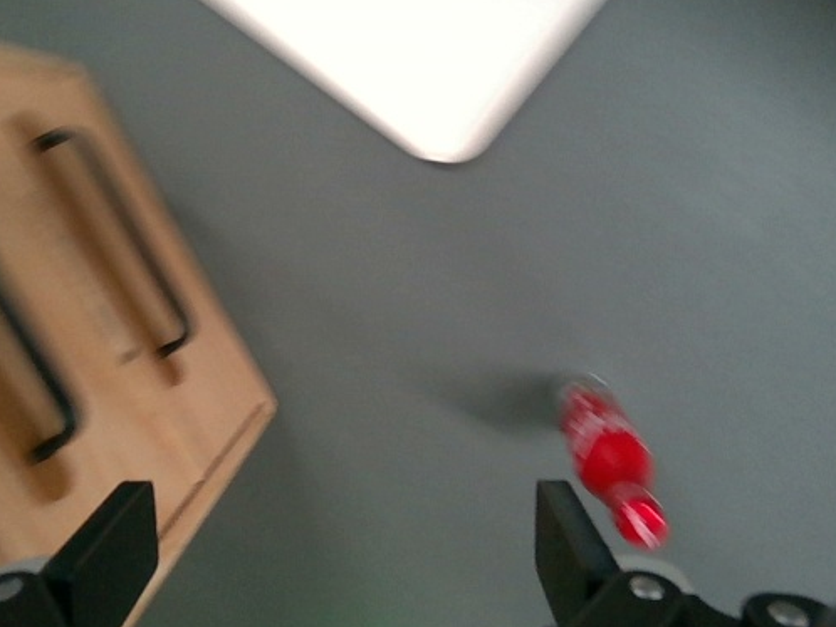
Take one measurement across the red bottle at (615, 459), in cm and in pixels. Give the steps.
Real size ≈ 5.2 cm
Edge pixels: (581, 481), (642, 442)
Apparent size = √((642 − 581)² + (481 − 442)²) = 72 px
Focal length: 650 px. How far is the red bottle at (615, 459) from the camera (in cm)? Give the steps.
Distance from the camera = focal length × real size / apparent size = 650 × 5.2 / 72 = 46.9 cm
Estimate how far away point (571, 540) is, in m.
0.111
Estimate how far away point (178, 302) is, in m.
0.470
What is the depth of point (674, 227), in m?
0.522
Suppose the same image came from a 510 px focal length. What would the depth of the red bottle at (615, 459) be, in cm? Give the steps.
Distance from the camera = focal length × real size / apparent size = 510 × 5.2 / 72 = 36.8 cm
